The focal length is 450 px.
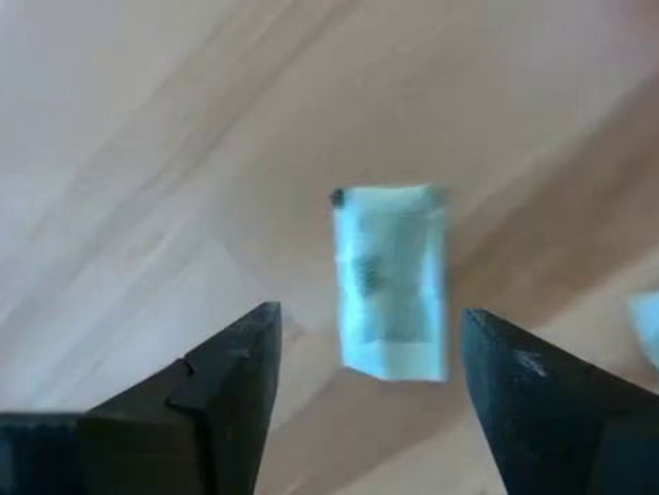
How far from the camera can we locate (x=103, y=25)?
5.04 inches

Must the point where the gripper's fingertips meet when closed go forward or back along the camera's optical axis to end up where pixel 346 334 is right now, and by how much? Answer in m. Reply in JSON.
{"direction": "forward", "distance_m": 0.039}

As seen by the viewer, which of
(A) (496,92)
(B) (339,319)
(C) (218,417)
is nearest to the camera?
(C) (218,417)

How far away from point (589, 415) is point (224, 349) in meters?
0.06

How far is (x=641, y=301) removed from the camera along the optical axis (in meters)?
0.14

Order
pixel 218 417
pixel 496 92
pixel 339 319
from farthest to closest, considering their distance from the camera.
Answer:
pixel 339 319 → pixel 496 92 → pixel 218 417

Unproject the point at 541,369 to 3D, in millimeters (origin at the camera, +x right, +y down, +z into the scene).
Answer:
(36, 20, 74)

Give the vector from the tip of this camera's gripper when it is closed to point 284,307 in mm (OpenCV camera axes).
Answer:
(-27, 0, 40)

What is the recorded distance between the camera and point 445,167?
0.13 meters

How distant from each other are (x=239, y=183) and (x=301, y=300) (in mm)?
43

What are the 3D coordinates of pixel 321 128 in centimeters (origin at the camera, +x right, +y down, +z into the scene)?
(-0.2, -3.5, 13.1)

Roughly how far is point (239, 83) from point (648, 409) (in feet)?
0.40

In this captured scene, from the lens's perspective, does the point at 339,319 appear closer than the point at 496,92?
No

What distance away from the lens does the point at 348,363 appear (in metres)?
0.15

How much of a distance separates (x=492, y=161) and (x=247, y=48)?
0.253 feet

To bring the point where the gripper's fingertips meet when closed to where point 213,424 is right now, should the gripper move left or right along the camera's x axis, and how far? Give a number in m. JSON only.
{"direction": "left", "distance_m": 0.029}

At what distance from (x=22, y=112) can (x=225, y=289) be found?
83 mm

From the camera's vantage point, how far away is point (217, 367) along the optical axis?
74 millimetres

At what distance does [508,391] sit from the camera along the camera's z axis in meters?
0.08

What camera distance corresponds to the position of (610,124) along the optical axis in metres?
0.12

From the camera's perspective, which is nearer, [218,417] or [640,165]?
[218,417]

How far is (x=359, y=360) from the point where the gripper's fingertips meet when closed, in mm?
42

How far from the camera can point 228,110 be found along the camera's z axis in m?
0.13

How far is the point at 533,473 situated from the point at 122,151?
137mm

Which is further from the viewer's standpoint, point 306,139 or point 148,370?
point 148,370

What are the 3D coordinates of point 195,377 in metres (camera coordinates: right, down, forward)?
(-0.021, 0.021, 0.071)

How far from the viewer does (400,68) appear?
124 mm
